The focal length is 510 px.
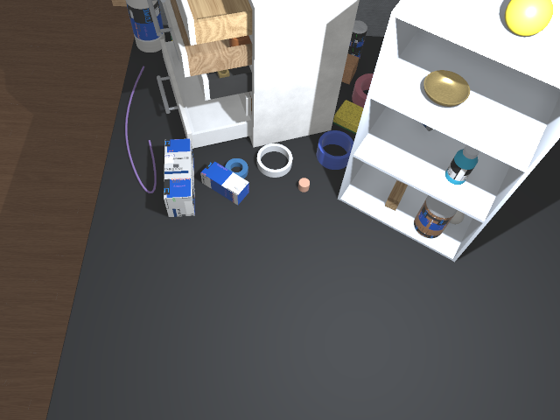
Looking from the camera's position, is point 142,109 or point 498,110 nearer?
point 498,110

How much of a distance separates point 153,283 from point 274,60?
1.863 feet

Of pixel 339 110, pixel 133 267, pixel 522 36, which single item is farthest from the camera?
pixel 339 110

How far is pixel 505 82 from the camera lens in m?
1.001

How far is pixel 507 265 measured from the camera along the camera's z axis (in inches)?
48.27

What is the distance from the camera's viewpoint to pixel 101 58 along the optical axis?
264.9 cm

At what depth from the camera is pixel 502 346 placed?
1125 millimetres

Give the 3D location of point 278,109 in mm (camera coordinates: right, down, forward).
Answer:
(-3, -250, 1263)

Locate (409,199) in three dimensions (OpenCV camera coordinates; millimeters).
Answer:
(330, -26, 1297)

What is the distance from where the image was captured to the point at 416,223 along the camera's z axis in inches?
48.64

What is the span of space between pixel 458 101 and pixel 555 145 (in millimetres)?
639

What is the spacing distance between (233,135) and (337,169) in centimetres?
28.9

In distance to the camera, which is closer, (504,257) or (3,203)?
(504,257)

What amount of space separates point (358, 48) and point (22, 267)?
1558 mm

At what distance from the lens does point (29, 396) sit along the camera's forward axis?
5.916 ft

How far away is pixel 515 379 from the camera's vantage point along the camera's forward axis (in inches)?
42.90

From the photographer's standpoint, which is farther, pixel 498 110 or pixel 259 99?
pixel 259 99

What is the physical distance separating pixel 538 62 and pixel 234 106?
828 millimetres

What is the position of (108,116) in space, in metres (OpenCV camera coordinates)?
(-0.829, -0.452, 2.457)

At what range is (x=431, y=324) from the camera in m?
1.142

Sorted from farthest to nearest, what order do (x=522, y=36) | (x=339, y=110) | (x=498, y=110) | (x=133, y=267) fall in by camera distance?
(x=339, y=110) → (x=133, y=267) → (x=498, y=110) → (x=522, y=36)

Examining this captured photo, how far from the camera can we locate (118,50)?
268.5cm

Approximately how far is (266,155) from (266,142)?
3.7 centimetres
